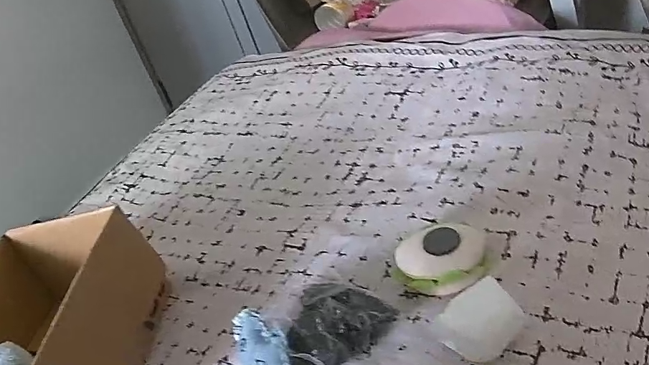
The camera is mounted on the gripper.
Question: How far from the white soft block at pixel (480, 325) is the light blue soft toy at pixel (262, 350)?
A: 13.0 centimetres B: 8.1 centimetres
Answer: A

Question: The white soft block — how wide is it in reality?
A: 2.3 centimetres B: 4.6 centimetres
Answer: B

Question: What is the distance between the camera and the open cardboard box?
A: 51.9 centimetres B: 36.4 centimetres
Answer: B

